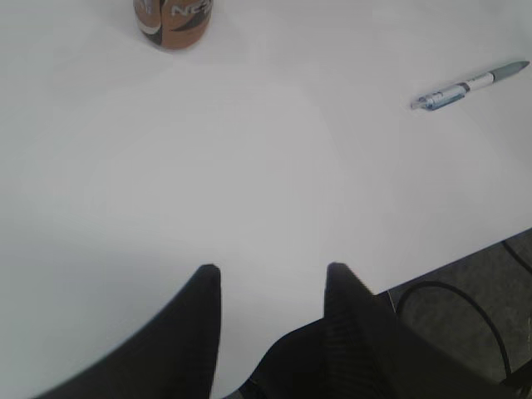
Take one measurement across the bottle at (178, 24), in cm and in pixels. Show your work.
True span ≈ 5.1 cm
Endpoints: (138, 24), (207, 24)
Span in pixels = 207 − 138 = 69 px
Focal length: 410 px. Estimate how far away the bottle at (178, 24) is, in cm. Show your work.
Distance = focal length × true span ÷ span in pixels = 410 × 5.1 ÷ 69 = 30.3 cm
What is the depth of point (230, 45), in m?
0.346
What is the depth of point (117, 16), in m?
0.325
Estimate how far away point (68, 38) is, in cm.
31.3
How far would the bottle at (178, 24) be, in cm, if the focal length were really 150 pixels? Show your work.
Distance = focal length × true span ÷ span in pixels = 150 × 5.1 ÷ 69 = 11.1 cm
